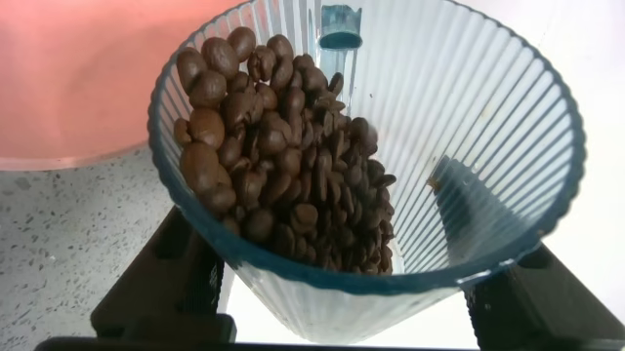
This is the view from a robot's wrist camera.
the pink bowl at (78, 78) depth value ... 103 mm
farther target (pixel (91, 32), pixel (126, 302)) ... Pixel (91, 32)
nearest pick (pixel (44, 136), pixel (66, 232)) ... Pixel (44, 136)
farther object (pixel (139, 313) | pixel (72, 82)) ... Pixel (72, 82)
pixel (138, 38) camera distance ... 118 mm
